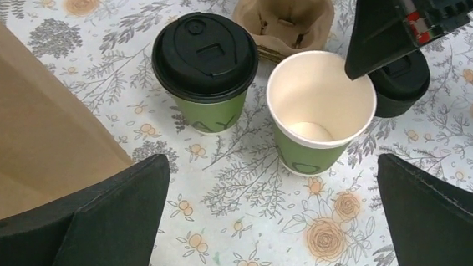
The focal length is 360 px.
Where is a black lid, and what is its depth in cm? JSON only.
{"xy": [205, 54], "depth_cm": 29.8}
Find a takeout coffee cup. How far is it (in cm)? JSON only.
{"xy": [321, 103], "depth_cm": 35.1}
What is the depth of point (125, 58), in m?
0.428
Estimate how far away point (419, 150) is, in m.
0.415
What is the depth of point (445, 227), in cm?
8.9
